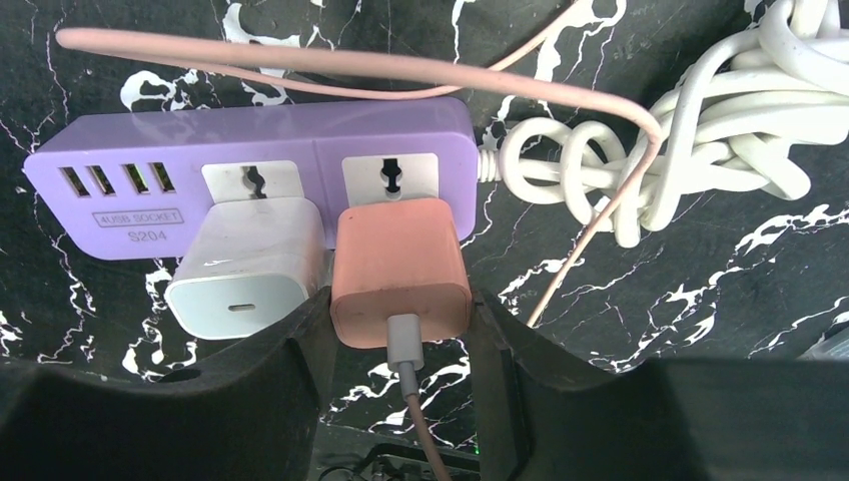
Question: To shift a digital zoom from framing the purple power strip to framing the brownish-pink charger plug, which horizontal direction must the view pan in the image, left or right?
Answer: right

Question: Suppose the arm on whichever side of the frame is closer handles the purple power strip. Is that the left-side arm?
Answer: yes

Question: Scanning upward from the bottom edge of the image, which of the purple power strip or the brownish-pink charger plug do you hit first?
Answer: the brownish-pink charger plug

